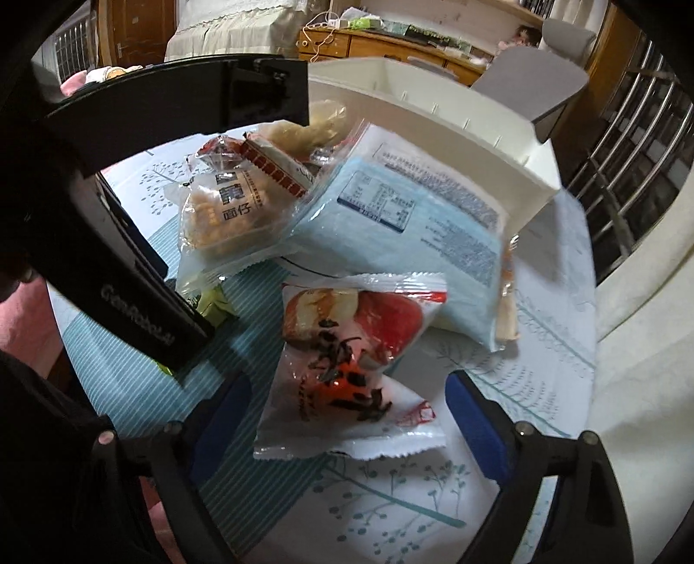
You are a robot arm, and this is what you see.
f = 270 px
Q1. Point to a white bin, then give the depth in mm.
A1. x=434, y=117, 211 millimeters

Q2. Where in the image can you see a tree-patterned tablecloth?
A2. x=391, y=499

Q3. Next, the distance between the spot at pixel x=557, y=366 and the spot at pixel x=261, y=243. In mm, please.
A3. Looks like 283 millimeters.

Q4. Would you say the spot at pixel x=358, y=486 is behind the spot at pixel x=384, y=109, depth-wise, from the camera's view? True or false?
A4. False.

